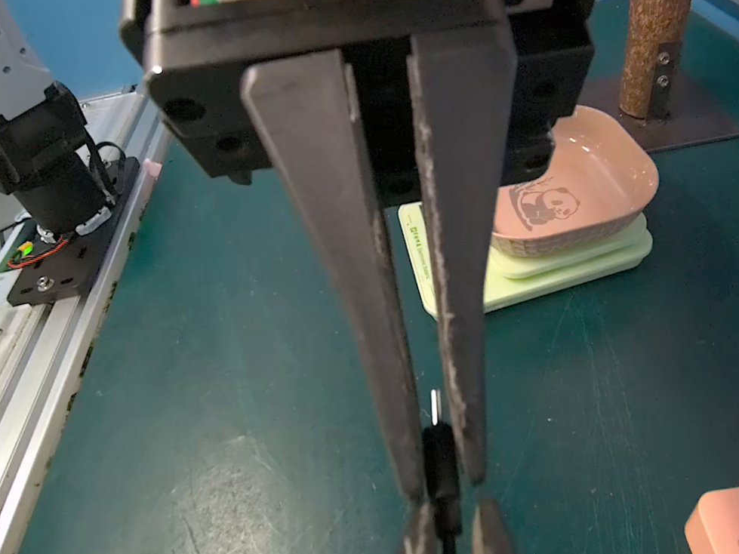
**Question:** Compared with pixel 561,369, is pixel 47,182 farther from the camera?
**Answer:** Yes

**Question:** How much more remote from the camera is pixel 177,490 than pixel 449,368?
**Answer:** 26.2 centimetres

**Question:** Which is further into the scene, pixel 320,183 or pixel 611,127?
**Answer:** Pixel 611,127

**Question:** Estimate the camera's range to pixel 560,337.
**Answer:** 35.8 centimetres

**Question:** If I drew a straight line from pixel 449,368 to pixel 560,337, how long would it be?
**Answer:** 29.3 centimetres

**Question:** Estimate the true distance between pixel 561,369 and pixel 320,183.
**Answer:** 29.5 centimetres

